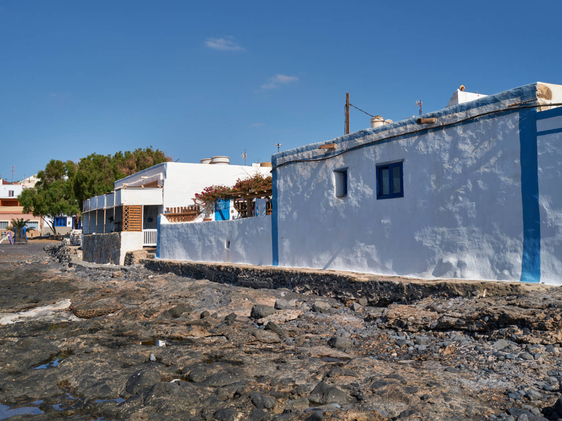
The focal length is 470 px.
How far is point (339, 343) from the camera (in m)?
7.64
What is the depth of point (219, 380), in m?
6.14
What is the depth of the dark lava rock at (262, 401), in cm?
527.3
